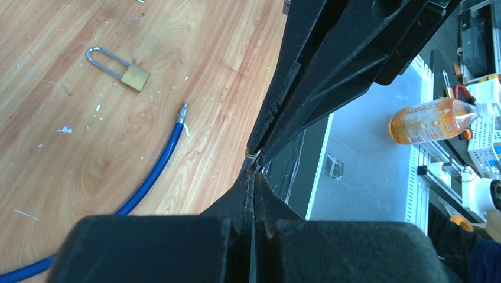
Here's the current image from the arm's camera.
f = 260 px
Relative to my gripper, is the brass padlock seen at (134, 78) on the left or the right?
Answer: Left, I think.
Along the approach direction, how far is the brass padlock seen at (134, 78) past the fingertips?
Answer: Approx. 18.9 cm.
